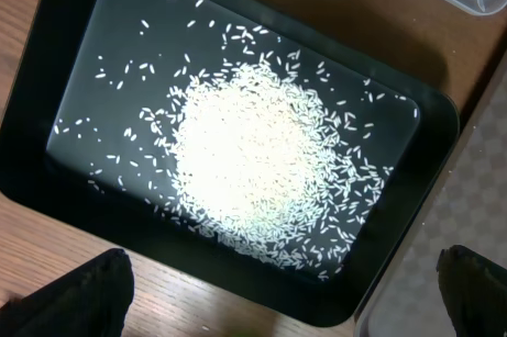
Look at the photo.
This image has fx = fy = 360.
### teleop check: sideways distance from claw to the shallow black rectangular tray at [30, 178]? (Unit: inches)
It's 7.3in left.

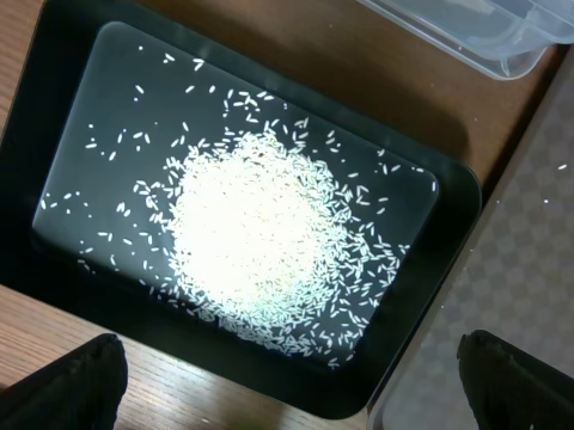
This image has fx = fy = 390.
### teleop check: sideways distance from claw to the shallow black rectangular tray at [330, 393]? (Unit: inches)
It's 1.2in right.

